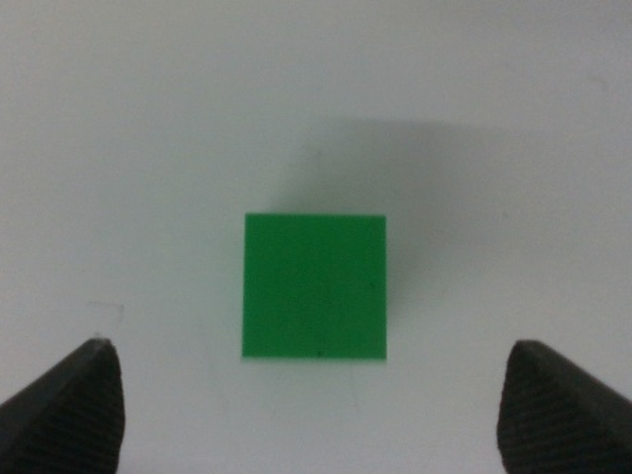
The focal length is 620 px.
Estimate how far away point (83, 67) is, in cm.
26.7
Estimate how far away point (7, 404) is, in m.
0.091
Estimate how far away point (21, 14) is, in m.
0.268
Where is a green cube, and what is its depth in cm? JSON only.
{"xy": [314, 286], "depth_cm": 21.5}
